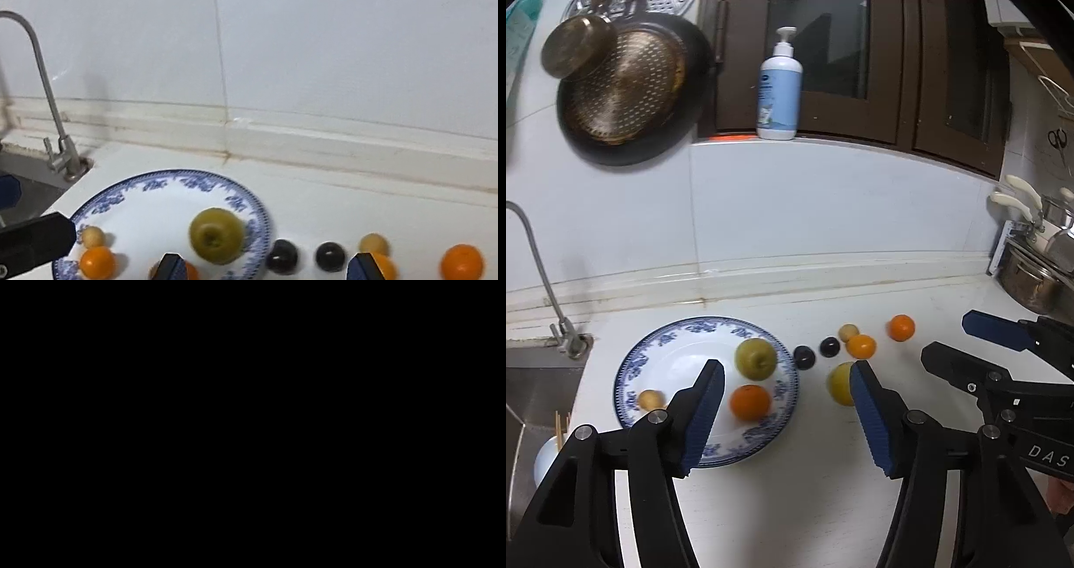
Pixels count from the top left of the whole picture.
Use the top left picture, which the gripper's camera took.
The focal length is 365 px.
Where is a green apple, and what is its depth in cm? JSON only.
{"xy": [216, 236], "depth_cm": 30.3}
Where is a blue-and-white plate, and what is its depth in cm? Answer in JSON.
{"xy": [144, 182], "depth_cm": 41.5}
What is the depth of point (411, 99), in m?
0.377
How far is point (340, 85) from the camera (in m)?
0.397
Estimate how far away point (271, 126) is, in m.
0.449
